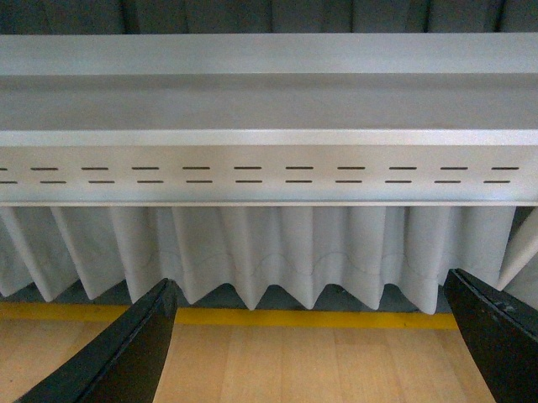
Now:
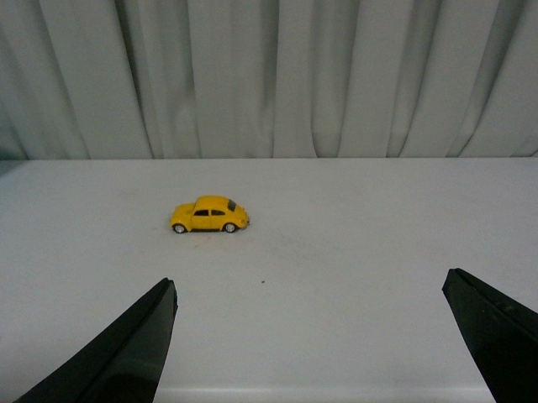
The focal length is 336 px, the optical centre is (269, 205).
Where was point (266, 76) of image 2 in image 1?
hidden
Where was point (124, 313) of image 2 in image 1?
on the gripper
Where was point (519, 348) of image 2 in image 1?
on the gripper
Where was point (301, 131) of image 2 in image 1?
hidden
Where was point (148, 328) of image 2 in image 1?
on the gripper
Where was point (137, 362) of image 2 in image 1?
on the gripper
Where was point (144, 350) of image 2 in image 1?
on the gripper
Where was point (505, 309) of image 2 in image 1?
on the gripper
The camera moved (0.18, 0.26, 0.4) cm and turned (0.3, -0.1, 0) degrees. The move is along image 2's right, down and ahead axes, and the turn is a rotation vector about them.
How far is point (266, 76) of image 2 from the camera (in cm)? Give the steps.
Same point in image 1: hidden, so can't triangulate
Depth ≈ 60.6 cm
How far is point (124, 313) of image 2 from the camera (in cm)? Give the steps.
Same point in image 1: it moves with the camera, so can't triangulate
Depth ≈ 8.1 cm
